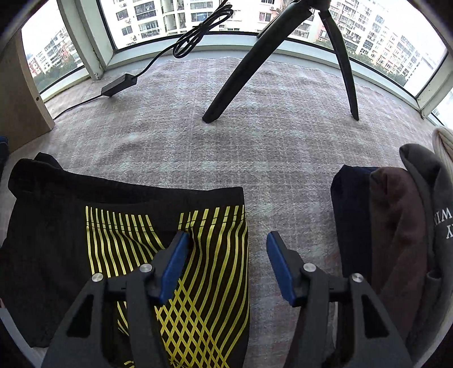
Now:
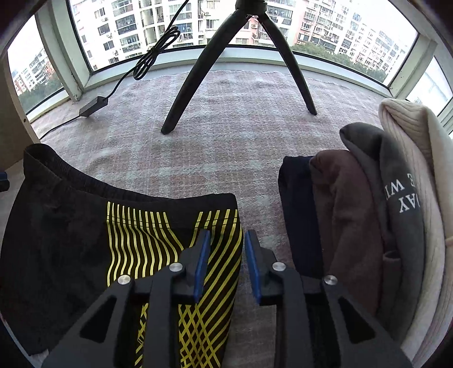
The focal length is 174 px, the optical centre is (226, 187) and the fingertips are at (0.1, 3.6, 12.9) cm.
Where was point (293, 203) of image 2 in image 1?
[348, 214]
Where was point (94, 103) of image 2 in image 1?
[120, 81]
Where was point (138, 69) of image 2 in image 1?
[178, 47]
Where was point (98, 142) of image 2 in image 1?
[124, 125]
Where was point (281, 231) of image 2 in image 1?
[329, 240]
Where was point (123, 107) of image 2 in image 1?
[154, 88]
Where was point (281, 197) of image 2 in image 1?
[334, 206]
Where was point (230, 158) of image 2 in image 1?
[282, 158]
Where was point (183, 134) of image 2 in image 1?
[229, 125]
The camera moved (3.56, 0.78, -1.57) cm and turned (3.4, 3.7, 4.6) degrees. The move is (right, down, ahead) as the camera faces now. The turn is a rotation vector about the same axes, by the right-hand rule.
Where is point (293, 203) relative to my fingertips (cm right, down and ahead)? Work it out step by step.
Same point in image 1: (348, 214)
Lens distortion: too large to triangulate
Estimated depth ~ 13.8 cm
Right of the camera ~ 5.6 cm
Down from the camera ~ 1.3 cm
From the fingertips = (right, down, depth) - fingertips = (5.6, 1.3, 13.8) - (0.1, 3.6, 12.9) = (5.5, -2.3, 0.9) cm
Between the fingers? no
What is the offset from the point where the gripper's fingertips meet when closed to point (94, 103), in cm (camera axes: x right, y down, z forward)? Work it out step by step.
Same point in image 1: (120, 81)
Lens distortion: too large to triangulate
Estimated depth ~ 17.1 cm
Right of the camera ~ -18.9 cm
Down from the camera ~ -12.0 cm
From the fingertips = (right, down, depth) - fingertips = (-18.9, -12.0, 17.1) - (0.1, 3.6, 12.9) = (-19.0, -15.6, 4.2) cm
Between the fingers? no
